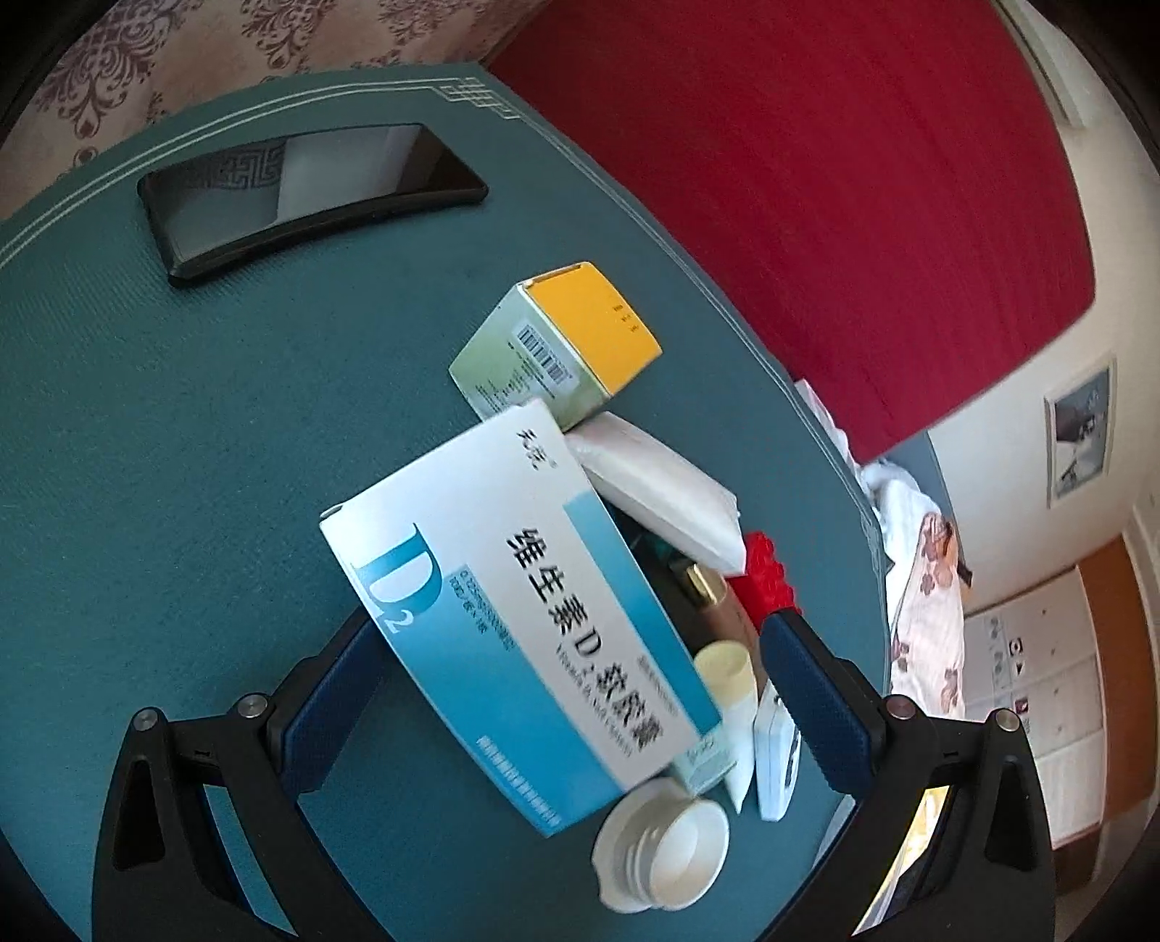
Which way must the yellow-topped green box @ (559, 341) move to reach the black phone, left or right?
left
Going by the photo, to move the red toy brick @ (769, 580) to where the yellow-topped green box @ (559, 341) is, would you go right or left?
left
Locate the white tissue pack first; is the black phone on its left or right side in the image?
left
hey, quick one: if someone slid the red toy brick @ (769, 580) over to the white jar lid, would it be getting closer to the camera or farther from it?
closer
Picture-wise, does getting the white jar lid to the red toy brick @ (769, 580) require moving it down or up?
up
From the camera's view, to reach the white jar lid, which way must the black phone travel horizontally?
right
